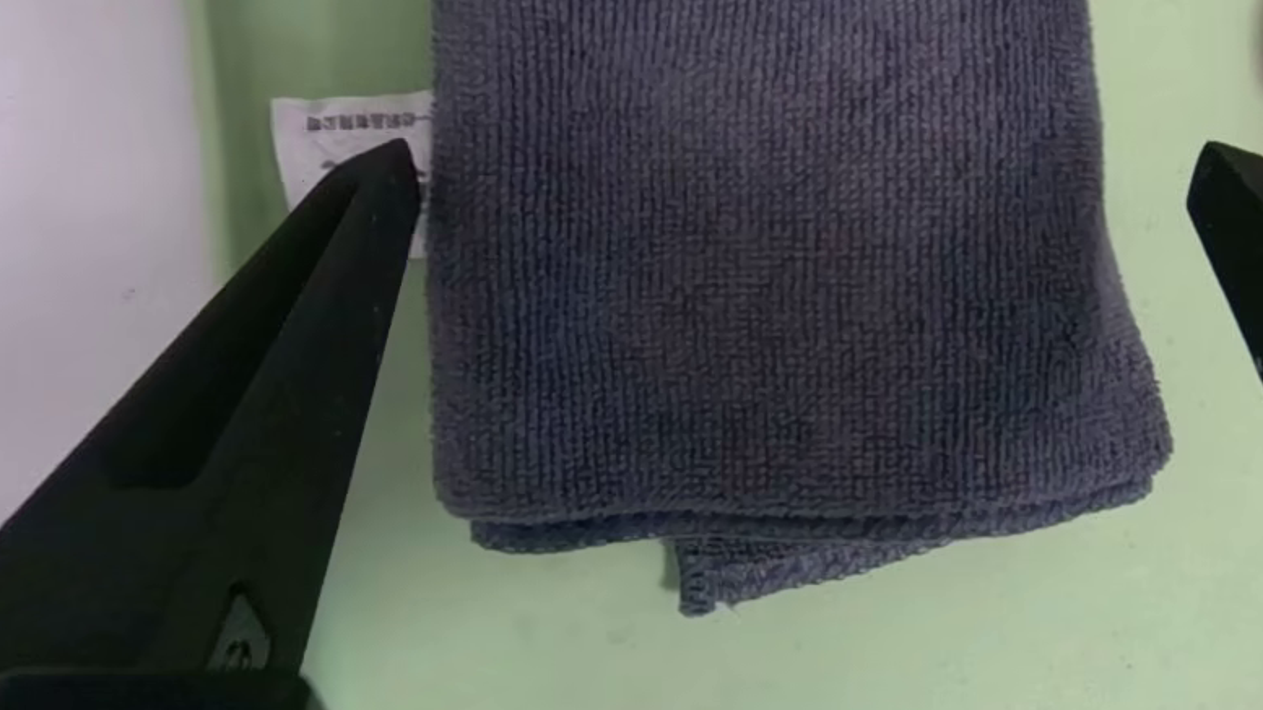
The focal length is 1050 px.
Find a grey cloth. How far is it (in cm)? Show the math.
Pixel: (789, 355)
Opposite edges: (431, 198), (1101, 198)
Span in the image = 1101 - 431 = 670 px
Real span ≈ 8.5 cm
Depth = focal length × real span / span in the image = 1050 × 8.5 / 670 = 13.3 cm
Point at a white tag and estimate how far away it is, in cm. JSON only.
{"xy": [334, 127], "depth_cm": 15.9}
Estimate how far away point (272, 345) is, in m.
0.089
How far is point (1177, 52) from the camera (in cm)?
17.8
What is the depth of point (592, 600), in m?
0.170
